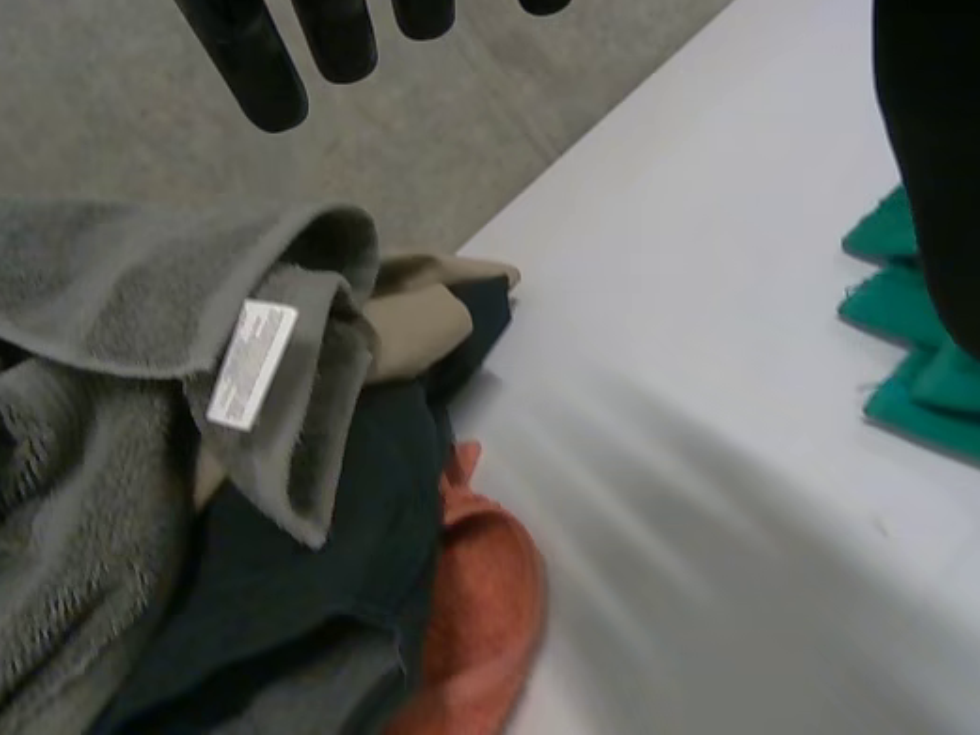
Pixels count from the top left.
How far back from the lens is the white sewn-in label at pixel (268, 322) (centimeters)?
26.6 centimeters

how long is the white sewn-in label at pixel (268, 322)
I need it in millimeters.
45 millimeters

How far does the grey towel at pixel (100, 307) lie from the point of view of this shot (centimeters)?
30.2 centimeters

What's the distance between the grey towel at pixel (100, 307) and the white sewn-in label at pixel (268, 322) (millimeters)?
92 millimeters

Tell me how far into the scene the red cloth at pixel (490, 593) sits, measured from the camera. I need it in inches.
11.0 inches

